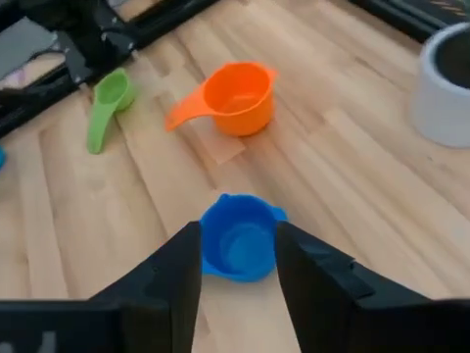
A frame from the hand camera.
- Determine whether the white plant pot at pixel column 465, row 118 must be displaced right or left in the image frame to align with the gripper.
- left
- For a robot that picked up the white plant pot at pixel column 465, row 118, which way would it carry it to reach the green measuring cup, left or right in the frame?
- left
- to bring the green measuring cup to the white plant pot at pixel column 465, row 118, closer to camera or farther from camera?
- closer
